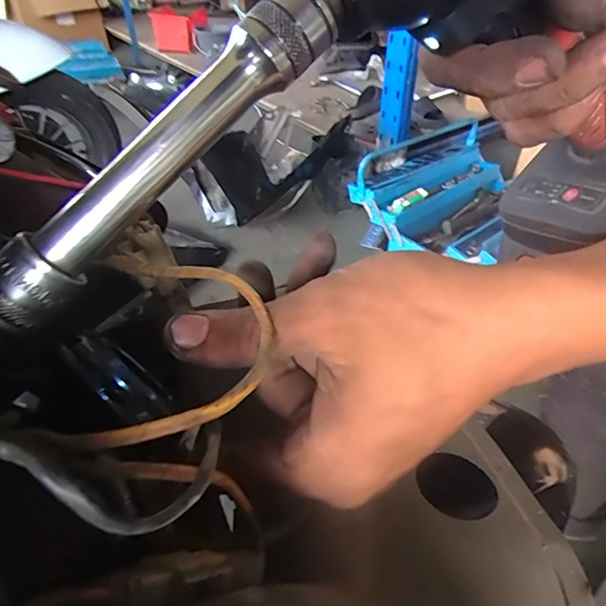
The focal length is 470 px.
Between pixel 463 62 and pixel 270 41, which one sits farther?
pixel 463 62

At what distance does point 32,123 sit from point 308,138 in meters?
0.783

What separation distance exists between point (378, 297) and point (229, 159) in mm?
1099

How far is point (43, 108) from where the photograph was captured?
1.175m

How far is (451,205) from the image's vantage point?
1.405 meters

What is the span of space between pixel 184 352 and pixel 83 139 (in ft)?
4.428

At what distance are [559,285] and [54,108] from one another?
1.341 meters

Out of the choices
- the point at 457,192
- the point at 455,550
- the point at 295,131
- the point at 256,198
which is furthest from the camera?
the point at 295,131

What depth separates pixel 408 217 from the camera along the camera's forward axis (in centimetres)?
128.2

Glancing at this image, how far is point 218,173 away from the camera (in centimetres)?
117.1

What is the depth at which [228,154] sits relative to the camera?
116.8 cm

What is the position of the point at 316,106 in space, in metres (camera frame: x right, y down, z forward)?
(0.059, -0.771, 1.838)

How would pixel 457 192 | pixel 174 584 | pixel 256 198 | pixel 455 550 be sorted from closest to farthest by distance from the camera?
1. pixel 174 584
2. pixel 455 550
3. pixel 256 198
4. pixel 457 192

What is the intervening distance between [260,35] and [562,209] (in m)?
0.159

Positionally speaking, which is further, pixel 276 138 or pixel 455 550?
pixel 276 138

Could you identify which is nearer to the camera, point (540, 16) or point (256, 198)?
point (540, 16)

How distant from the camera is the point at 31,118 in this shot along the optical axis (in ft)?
3.972

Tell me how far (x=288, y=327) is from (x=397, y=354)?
38 millimetres

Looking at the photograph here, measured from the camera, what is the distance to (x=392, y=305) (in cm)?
15.3

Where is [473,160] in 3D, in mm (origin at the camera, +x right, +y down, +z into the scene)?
(554, -460, 1489)

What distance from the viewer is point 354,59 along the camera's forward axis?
2.036 metres

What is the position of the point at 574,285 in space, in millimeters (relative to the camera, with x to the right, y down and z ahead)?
(91, -6, 153)

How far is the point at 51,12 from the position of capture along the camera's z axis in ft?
7.640
